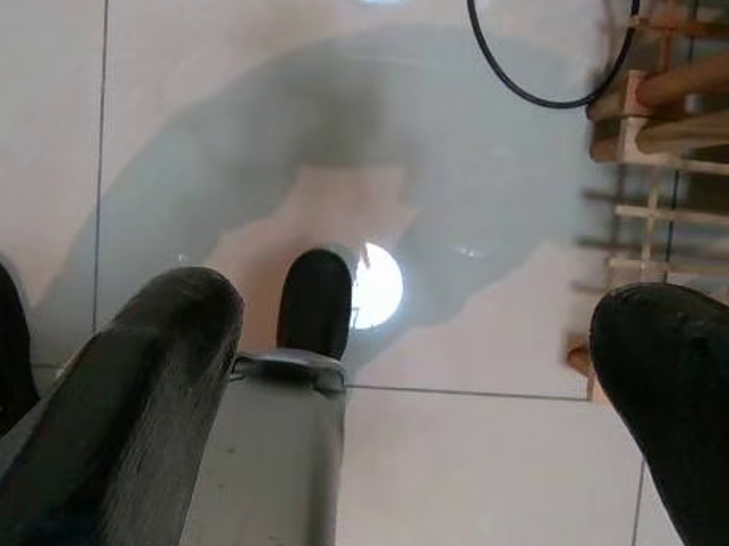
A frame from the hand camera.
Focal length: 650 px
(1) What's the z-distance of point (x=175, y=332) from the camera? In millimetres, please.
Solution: 75
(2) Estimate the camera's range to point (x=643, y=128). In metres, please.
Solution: 0.543
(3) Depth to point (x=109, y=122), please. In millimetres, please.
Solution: 612
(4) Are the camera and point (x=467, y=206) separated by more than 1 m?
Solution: nope
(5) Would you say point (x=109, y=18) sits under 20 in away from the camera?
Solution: nope
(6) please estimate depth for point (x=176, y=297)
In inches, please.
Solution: 3.4
